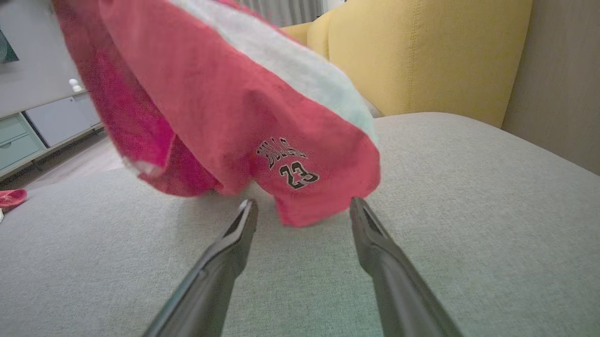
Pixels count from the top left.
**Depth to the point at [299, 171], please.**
7.5 in

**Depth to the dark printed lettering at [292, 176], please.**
7.6 in

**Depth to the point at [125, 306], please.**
7.5 in

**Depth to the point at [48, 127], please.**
71.3 in

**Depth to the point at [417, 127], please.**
15.6 in

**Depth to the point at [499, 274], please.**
6.6 in

